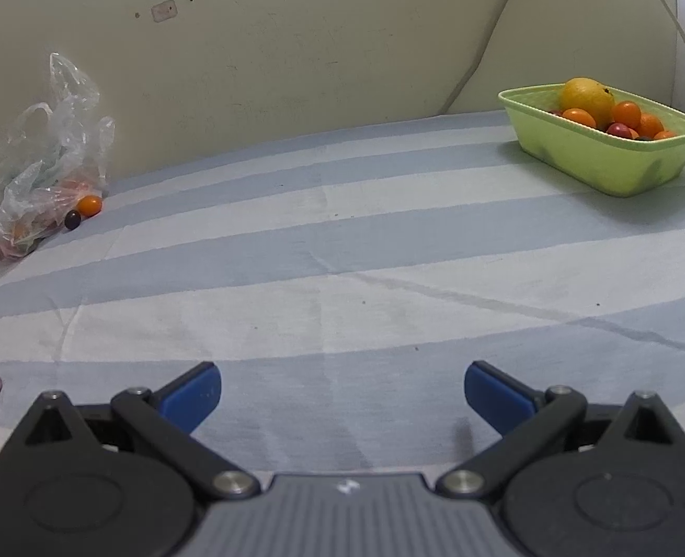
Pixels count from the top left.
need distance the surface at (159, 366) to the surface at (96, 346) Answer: Estimated: 0.069m.
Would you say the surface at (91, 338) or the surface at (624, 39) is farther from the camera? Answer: Looks like the surface at (624, 39).
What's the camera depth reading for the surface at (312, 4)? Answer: Its depth is about 0.388m.
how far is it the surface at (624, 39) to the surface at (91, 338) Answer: Around 0.743m.
